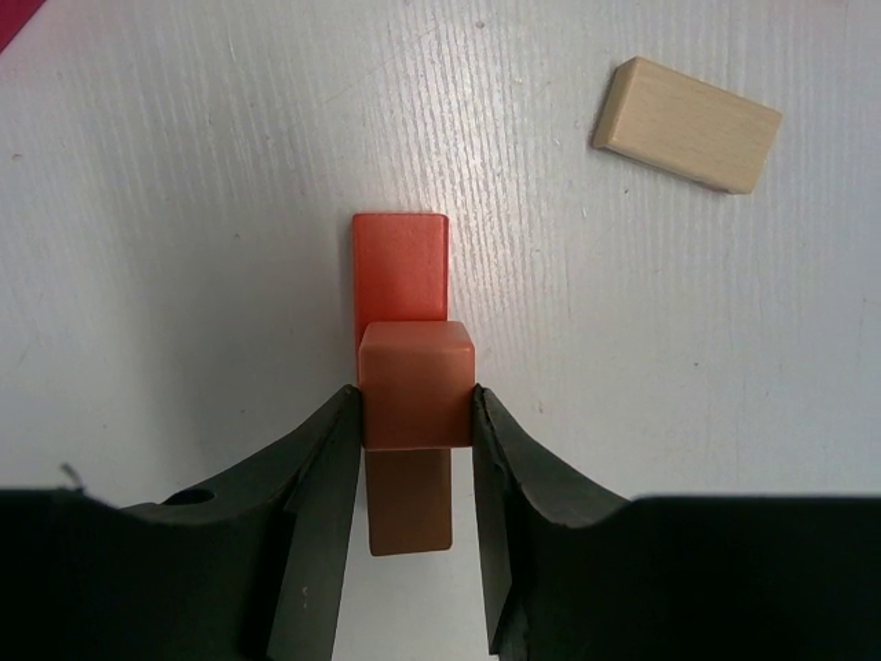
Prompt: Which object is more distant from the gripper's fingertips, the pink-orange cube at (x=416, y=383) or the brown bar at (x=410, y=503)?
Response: the brown bar

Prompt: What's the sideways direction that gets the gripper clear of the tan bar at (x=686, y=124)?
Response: left

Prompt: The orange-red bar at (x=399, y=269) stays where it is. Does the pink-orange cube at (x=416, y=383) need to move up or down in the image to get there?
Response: up

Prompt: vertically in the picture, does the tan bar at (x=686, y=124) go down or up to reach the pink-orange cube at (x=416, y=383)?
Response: down

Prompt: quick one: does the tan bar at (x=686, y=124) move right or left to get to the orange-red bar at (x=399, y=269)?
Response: left

